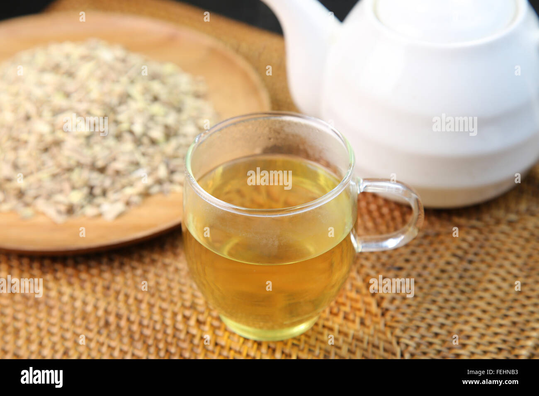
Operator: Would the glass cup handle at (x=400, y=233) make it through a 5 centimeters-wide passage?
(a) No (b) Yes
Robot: (b)
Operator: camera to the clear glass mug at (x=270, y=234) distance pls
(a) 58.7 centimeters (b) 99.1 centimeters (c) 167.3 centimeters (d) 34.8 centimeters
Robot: (d)
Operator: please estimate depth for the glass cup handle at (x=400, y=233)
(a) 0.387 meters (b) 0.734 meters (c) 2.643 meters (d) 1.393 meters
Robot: (a)
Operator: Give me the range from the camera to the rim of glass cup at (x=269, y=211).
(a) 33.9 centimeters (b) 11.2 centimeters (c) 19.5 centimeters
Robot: (a)
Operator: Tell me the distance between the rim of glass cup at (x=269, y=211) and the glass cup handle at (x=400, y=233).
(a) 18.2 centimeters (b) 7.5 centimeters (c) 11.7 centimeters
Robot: (b)
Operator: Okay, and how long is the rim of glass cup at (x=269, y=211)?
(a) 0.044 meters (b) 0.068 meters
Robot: (b)
